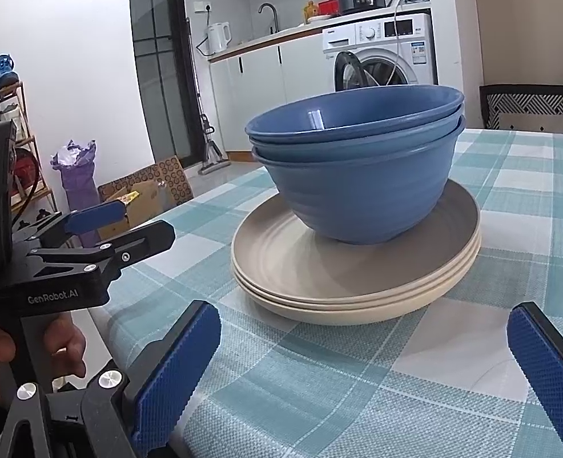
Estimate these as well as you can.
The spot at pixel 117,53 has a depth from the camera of 147 cm.
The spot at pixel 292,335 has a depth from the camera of 22 cm.
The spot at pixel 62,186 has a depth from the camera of 126 cm.
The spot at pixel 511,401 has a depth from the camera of 13 cm.
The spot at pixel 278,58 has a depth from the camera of 209 cm.
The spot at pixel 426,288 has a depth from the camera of 18 cm.
